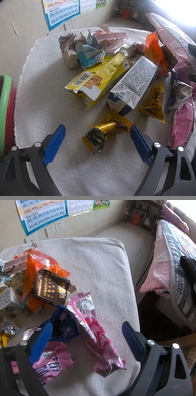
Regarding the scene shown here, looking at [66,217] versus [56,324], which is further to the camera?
[66,217]

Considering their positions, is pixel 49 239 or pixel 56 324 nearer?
pixel 56 324

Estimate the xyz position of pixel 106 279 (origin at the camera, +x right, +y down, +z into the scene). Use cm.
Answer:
(2.1, -4.3, 23.0)

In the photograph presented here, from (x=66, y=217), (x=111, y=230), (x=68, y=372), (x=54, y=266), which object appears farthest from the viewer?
(x=111, y=230)

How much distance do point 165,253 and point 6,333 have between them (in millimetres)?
562

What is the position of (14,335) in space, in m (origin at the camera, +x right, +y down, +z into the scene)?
(-0.172, 0.081, 0.138)

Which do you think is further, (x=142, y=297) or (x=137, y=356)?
(x=142, y=297)

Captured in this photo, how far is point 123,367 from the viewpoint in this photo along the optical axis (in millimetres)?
97

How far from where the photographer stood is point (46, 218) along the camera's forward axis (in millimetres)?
441

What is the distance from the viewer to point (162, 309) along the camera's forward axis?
12.92 inches

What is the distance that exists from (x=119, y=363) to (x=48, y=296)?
0.136 m

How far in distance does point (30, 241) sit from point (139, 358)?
0.764 metres

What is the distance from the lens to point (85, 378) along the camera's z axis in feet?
0.426

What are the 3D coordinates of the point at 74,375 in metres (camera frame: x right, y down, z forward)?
(-0.037, 0.139, 0.131)

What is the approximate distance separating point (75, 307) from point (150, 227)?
2.281 meters

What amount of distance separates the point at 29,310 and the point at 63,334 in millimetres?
89

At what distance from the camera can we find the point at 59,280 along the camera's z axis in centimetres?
15.8

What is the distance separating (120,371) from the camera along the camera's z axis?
14.1cm

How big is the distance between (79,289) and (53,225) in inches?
27.22

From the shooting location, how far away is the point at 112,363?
99 millimetres

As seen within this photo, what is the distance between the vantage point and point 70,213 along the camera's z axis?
0.580 m

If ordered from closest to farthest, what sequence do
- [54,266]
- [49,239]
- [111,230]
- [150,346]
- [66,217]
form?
[150,346] → [54,266] → [49,239] → [66,217] → [111,230]

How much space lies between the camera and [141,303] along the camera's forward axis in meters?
0.327
